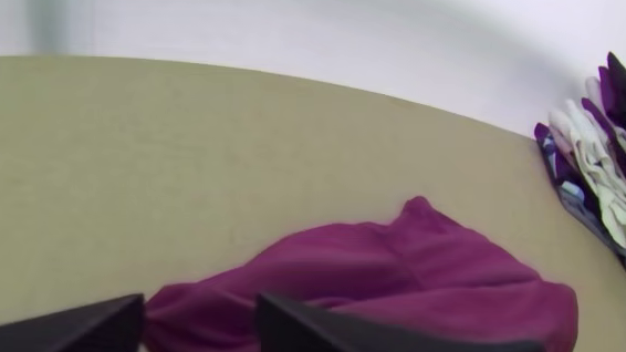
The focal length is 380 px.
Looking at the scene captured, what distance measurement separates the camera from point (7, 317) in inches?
6.13

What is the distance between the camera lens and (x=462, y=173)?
17.30 inches

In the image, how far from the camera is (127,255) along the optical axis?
217 millimetres

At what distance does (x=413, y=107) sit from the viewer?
504 millimetres

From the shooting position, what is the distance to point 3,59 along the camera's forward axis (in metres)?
0.306

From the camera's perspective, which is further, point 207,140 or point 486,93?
point 486,93

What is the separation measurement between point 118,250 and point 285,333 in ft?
0.588

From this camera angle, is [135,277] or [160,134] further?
[160,134]

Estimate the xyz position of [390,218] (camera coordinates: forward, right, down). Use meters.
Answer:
(0.333, 0.070, 0.036)

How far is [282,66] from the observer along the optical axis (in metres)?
0.484

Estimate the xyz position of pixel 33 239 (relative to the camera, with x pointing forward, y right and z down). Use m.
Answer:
(0.195, -0.178, 0.040)

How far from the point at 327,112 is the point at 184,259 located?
24.1cm

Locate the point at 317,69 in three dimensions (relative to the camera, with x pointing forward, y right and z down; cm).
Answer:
(50.1, 1.2, -14.2)

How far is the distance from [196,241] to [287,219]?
74 mm

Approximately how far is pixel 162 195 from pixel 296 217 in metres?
0.104

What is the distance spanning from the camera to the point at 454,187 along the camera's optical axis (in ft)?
1.343

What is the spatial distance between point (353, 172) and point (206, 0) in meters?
0.255

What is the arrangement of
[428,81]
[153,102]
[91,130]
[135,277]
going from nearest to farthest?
[135,277], [91,130], [153,102], [428,81]

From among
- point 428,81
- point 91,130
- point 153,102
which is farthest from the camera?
point 428,81

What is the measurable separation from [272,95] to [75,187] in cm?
22.8

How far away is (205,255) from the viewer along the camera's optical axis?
0.240 m

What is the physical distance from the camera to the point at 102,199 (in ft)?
0.780
